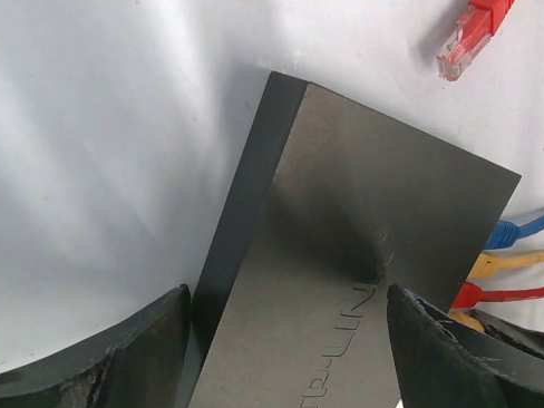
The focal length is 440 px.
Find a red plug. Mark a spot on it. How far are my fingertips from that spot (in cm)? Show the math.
Where the fingertips would meet: pixel (287, 296), depth ≈ 14.9 cm
Red plug: pixel (485, 12), depth ≈ 14.3 cm
Ahead = object depth - fingertip depth = 14.3 - 14.9 = -0.6 cm
Right of the fingertips ≈ 6.6 cm
Down from the fingertips ≈ -9.4 cm
Total distance = √(ahead² + right² + down²) = √((-0.6)² + 6.6² + (-9.4)²) = 11.5 cm
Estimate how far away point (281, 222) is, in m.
0.13
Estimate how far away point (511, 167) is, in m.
0.20
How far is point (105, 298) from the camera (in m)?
0.14
